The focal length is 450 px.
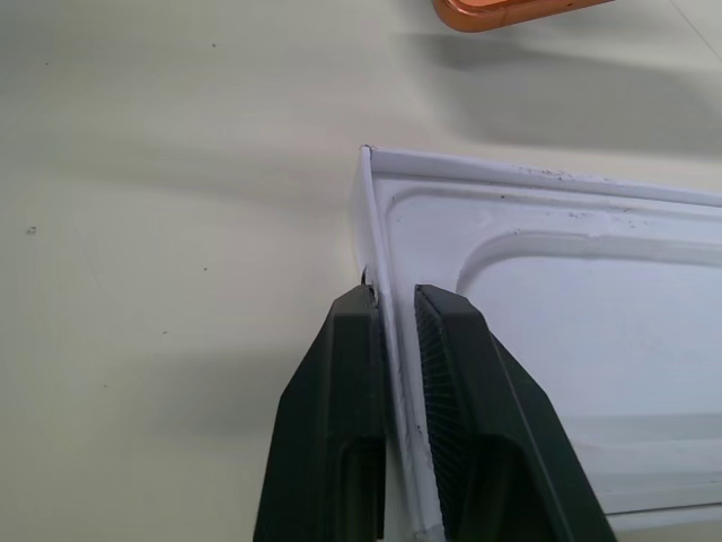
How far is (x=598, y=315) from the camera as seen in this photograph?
0.118 metres

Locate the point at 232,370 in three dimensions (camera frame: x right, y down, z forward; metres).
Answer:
(-0.027, 0.022, 0.098)

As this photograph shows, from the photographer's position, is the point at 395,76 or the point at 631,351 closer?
the point at 631,351

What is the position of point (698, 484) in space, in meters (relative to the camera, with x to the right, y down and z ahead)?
(0.073, 0.046, 0.094)

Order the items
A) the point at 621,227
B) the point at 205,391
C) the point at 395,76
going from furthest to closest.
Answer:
the point at 395,76 → the point at 621,227 → the point at 205,391

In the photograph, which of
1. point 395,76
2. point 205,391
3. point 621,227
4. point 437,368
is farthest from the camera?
point 395,76

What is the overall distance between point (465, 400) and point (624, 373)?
7.1 centimetres

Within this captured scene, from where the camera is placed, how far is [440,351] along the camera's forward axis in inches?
2.80

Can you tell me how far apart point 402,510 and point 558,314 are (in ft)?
0.219

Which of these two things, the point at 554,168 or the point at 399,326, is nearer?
the point at 399,326

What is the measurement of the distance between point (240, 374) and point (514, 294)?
7.0 cm

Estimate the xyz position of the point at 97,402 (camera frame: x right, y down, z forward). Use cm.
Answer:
(-5.3, 2.7, 9.2)

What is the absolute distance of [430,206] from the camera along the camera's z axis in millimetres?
115

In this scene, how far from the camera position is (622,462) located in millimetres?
93

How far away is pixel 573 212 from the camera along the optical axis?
0.412 ft

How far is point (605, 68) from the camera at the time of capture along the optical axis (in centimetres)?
21.7

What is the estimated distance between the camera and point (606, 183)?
5.07 inches

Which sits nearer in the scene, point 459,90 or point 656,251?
point 656,251

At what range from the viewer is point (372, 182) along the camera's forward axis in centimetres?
11.3

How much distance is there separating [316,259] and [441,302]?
44 millimetres

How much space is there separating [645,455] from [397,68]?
6.02 inches

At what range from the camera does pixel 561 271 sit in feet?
0.396

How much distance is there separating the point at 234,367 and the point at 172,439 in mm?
19
